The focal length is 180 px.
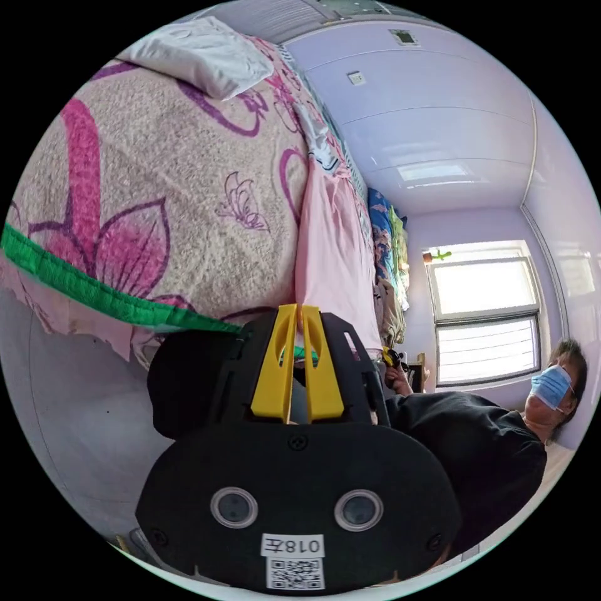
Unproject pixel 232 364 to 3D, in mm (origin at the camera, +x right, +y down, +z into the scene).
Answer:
(-34, 28, 78)

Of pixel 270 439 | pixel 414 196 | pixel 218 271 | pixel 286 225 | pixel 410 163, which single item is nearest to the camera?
pixel 270 439

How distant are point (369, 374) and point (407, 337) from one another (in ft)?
5.98

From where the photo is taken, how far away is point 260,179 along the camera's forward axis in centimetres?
16.2

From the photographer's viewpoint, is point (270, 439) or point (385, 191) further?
point (385, 191)

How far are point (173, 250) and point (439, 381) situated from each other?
2147 millimetres

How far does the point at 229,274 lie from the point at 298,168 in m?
0.25

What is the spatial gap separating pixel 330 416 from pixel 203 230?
0.13 meters

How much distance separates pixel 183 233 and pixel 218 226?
0.03 m

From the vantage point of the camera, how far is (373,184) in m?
1.52

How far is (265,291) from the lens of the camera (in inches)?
6.74

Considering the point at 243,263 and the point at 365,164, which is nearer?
the point at 243,263

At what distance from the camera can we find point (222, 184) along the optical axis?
0.375 ft

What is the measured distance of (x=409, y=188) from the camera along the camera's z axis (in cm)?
146.0

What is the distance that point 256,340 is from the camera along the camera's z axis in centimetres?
9.3

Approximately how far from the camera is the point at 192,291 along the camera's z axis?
0.10 m

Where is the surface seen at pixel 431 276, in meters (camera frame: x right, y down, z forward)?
(1.404, -0.325, 1.605)

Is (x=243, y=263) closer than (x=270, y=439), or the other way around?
(x=270, y=439)

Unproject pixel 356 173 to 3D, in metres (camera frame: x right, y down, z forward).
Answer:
(0.460, -1.141, 1.216)

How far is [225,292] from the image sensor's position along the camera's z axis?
0.439 feet

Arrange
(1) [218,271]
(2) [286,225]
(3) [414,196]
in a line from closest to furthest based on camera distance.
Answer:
(1) [218,271], (2) [286,225], (3) [414,196]

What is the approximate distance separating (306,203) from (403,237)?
5.555ft

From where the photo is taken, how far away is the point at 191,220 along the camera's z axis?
0.314 feet
